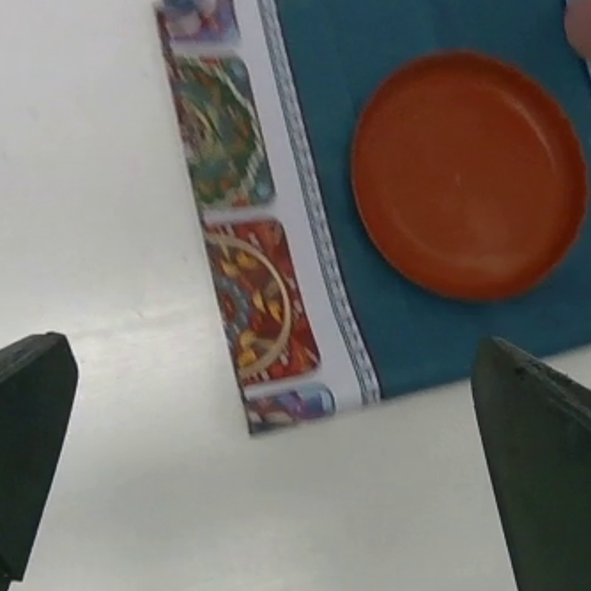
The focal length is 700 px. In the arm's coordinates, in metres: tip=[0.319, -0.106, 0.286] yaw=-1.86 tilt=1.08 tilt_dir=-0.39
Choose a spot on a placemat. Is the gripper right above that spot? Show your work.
Placemat: at (276, 69)
Going straight down, the gripper lands at: (199, 375)
Offset right in the picture ≈ 0.046 m
Offset up in the picture ≈ 0.207 m
Picture right, in the arm's axes = (cos(yaw), sin(yaw)) = (cos(-1.86), sin(-1.86)) = (-0.285, -0.958)
Picture up, in the arm's axes = (-sin(yaw), cos(yaw)) = (0.958, -0.285)
Move = offset right * picture right + offset up * picture up = 0.046 * (-0.285, -0.958) + 0.207 * (0.958, -0.285) = (0.185, -0.103) m
Target = tip + move = (0.319, -0.106) + (0.185, -0.103) = (0.504, -0.209) m
Distance to move = sqrt(0.185^2 + (-0.103)^2) = 0.212 m
Lined up (within 0.02 m)? 0.212 >= 0.02, so no
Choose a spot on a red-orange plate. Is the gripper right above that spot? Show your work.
Red-orange plate: at (469, 165)
Going straight down, the gripper lands at: (199, 375)
Offset right in the picture ≈ 0.182 m
Offset up in the picture ≈ 0.148 m
Picture right, in the arm's axes = (cos(yaw), sin(yaw)) = (cos(-1.86), sin(-1.86)) = (-0.285, -0.958)
Picture up, in the arm's axes = (-sin(yaw), cos(yaw)) = (0.958, -0.285)
Move = offset right * picture right + offset up * picture up = 0.182 * (-0.285, -0.958) + 0.148 * (0.958, -0.285) = (0.090, -0.217) m
Target = tip + move = (0.319, -0.106) + (0.090, -0.217) = (0.409, -0.323) m
Distance to move = sqrt(0.090^2 + (-0.217)^2) = 0.235 m
Lined up (within 0.02 m)? 0.235 >= 0.02, so no
